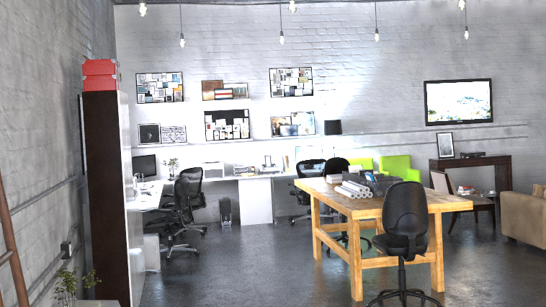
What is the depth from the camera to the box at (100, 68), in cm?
530.7
